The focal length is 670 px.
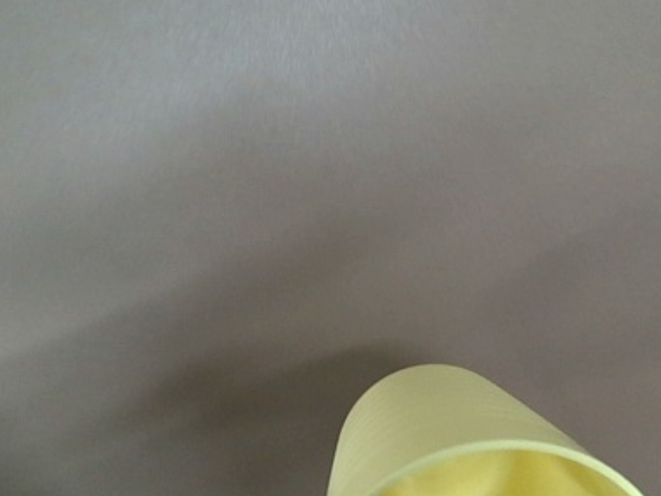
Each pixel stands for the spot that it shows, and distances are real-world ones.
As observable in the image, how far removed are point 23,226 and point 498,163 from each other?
173mm

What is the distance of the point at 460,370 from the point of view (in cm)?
25.1

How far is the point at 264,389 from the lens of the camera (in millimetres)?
263

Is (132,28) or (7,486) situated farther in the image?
(7,486)

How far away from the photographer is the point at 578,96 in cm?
25.1

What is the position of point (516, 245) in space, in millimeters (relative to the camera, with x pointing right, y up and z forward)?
(73, 1, 260)

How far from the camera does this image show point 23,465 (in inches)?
10.23

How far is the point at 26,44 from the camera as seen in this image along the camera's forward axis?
0.231m

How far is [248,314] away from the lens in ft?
0.839

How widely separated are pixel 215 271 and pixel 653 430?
0.201 metres

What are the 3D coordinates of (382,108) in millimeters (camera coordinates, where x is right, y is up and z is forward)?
(19, 50, 245)

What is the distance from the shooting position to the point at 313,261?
25.4 centimetres

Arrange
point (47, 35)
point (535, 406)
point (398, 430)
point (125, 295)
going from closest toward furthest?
point (398, 430), point (47, 35), point (125, 295), point (535, 406)

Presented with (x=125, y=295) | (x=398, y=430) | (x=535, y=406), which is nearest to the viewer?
(x=398, y=430)

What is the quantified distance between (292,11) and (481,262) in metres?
0.115

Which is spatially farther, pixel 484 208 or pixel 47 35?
pixel 484 208

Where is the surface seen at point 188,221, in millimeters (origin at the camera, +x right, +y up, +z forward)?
(-51, 9, 247)

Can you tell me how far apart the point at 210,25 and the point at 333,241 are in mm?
86

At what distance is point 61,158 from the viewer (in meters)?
0.239

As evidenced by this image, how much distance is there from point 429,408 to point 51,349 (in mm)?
153

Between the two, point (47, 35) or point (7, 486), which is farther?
point (7, 486)

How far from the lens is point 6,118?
0.770ft

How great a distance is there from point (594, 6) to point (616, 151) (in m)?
0.054
